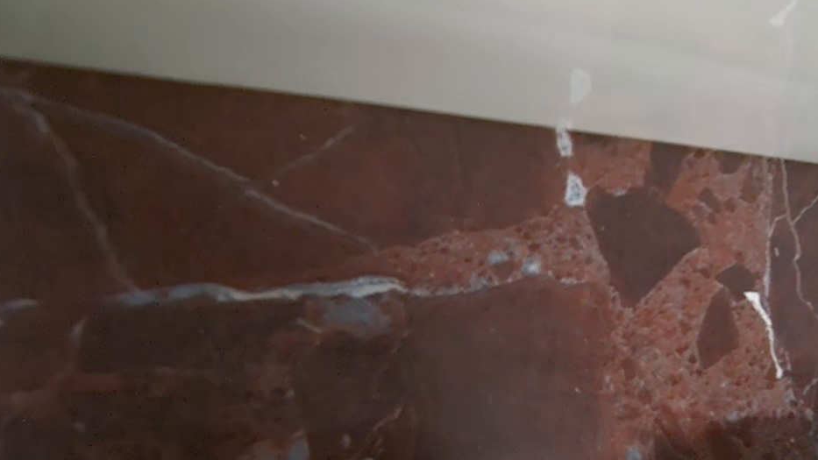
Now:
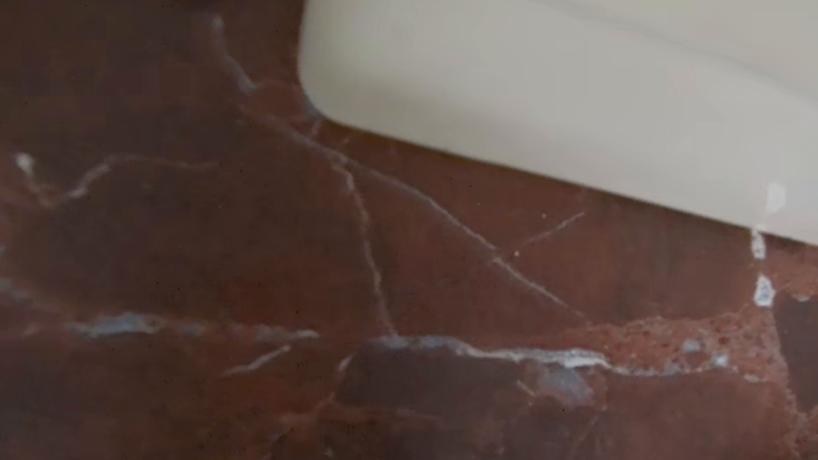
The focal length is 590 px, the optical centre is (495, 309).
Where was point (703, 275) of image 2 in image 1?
[504, 181]
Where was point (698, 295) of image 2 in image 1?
[500, 203]
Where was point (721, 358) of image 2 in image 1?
[533, 265]
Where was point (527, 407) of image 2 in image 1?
[314, 346]
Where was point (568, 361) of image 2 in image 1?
[356, 291]
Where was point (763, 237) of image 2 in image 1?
[569, 134]
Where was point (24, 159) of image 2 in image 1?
out of view
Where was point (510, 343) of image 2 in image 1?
[283, 281]
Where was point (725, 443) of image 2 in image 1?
[546, 349]
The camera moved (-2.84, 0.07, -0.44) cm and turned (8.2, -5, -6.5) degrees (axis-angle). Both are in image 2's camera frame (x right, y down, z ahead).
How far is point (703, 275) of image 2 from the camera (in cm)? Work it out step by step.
Match in image 1: (504, 181)
Lens distortion: small
Without the rotation = (504, 181) rotated by (-8.2, 5, 6.5) degrees = (564, 271)
Shift in x = 564 - 703 = -139 px
Pixels from centre = 564 - 495 = 69 px
Depth = (focal length * move right - pixels from centre * move ahead) / shift = (590 * (-2.84) - 69 * (-0.44)) / (-139) = (-1675.6 - (-30.36)) / (-139) = -1645.24 / (-139) = 11.8 cm
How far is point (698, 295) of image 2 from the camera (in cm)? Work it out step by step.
Match in image 1: (500, 203)
Lens distortion: small
Without the rotation = (500, 203) rotated by (-8.2, 5, 6.5) degrees = (558, 292)
Shift in x = 558 - 698 = -140 px
Pixels from centre = 558 - 495 = 63 px
Depth = (focal length * move right - pixels from centre * move ahead) / shift = (590 * (-2.84) - 63 * (-0.44)) / (-140) = (-1675.6 - (-27.72)) / (-140) = -1647.88 / (-140) = 11.8 cm
